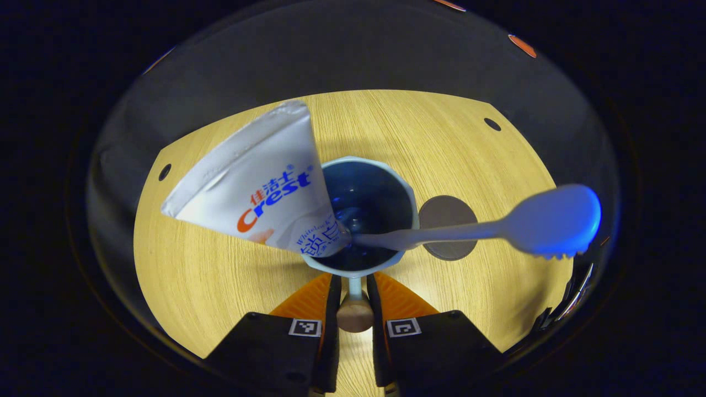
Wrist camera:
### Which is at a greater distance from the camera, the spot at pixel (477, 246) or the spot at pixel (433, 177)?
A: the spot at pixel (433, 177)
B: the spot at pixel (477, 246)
A

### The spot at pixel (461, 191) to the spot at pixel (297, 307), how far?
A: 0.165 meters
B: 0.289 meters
B

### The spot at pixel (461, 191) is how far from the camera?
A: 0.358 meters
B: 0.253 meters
B

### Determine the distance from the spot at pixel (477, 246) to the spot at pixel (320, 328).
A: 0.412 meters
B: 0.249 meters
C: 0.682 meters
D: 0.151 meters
B

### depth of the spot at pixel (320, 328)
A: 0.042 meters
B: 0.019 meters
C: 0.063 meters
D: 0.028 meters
C

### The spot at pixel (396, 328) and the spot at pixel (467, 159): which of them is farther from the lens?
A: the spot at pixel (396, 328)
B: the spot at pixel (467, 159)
B

